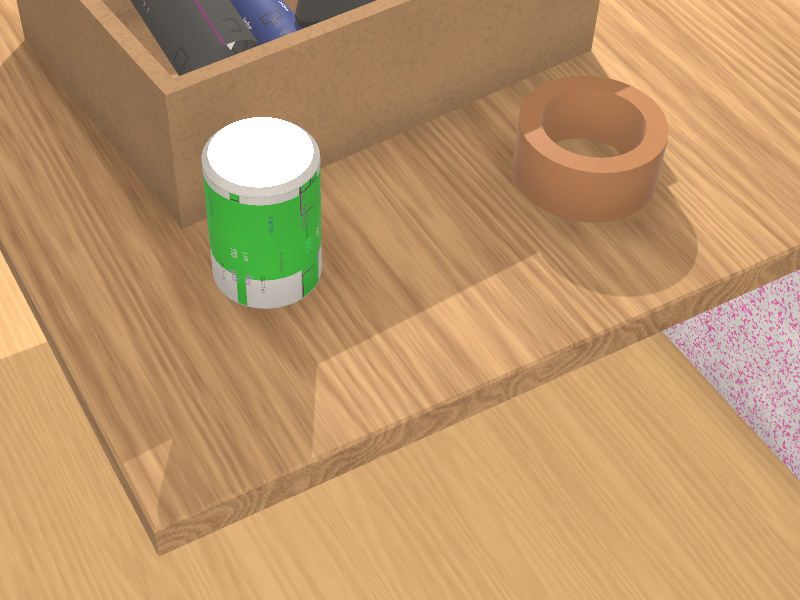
### Are the camera and the spot at (229,181) separated by more than 170 cm? Write 1 for yes and 0 for no.
0

### What's the depth to the spot at (155,125) in centimeters?
89.5 cm

### Find the distance between the spot at (155,125) and the can at (263,211). (Unit: centimeters)
12.4 cm

### Tell me the distance from the camera to the can at (263,211). (Unit: centimeters)
82.2 cm

